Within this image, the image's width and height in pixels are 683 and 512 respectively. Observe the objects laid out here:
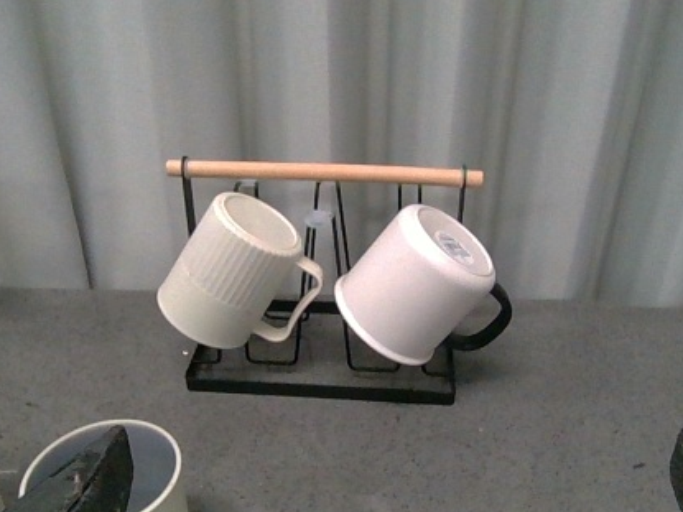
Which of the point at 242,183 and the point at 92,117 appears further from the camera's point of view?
the point at 92,117

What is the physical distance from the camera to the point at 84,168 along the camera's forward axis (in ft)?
2.16

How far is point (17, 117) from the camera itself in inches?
23.80

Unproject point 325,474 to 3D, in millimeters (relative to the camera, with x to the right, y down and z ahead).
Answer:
(-12, 157, 461)

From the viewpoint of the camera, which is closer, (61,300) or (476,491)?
(476,491)

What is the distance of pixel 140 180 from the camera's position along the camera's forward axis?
0.65m

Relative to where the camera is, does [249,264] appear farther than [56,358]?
No

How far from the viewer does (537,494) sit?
0.45 meters

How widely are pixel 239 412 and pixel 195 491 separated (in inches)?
3.39

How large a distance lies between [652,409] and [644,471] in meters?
0.08

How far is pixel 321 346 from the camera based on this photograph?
59.7 centimetres

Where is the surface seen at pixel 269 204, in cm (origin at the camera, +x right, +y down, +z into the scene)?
(-6.2, -4.3, 56.5)

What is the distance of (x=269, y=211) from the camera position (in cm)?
51.2

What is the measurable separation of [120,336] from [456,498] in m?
0.35

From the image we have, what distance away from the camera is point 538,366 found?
0.58 metres

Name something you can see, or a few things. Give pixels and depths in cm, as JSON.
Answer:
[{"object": "pale pleated curtain", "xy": [548, 41], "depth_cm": 60.8}]

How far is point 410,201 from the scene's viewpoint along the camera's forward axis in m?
0.57

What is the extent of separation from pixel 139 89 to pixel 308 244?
0.736 ft
